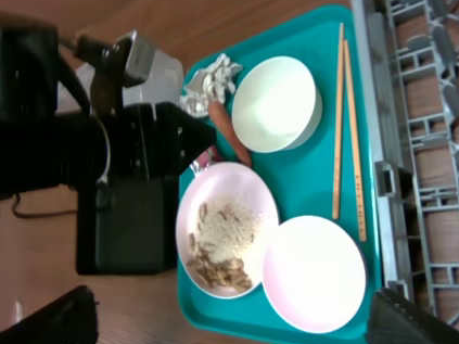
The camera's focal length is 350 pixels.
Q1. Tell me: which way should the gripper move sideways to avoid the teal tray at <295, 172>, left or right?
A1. left

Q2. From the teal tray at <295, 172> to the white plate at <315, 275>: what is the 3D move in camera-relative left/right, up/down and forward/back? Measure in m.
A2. right: 0.014, down: 0.118 and back: 0.048

